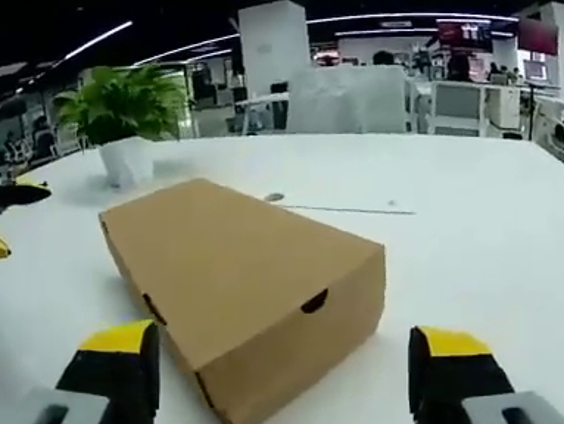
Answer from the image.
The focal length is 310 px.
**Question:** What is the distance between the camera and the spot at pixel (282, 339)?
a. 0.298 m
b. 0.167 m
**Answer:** b.

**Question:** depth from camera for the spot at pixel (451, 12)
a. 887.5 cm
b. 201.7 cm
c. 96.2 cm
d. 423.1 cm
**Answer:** d.

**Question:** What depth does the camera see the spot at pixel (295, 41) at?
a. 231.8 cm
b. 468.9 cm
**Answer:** b.

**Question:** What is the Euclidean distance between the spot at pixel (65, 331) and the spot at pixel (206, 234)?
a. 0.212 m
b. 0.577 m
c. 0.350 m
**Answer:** a.

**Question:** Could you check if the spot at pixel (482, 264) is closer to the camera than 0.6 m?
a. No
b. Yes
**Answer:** b.

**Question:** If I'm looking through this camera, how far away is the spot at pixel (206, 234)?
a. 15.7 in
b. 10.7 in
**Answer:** b.

